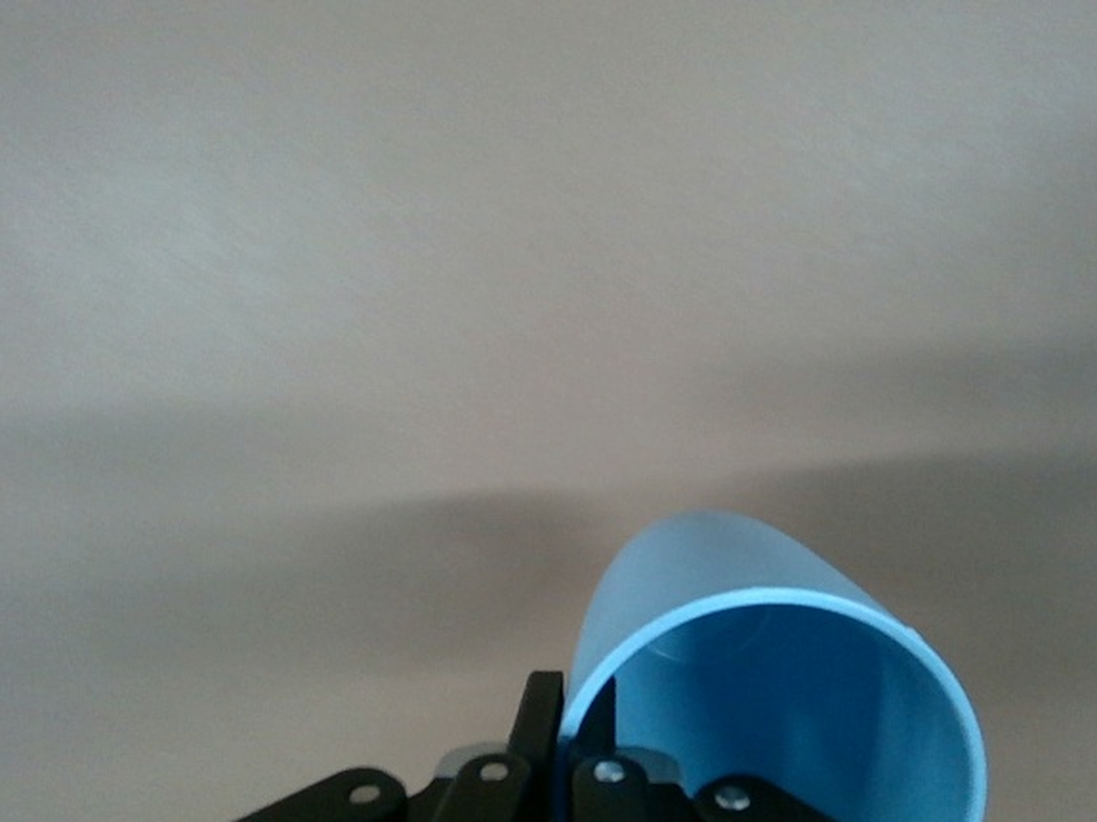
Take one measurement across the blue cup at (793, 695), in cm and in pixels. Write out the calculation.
Physical span ≈ 7.1 cm
Edges: (571, 673), (973, 713)
Span in the image = √((973 - 571)² + (713 - 673)²) = 404 px
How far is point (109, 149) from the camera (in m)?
0.301
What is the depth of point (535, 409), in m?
0.332
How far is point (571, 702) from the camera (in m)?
0.132
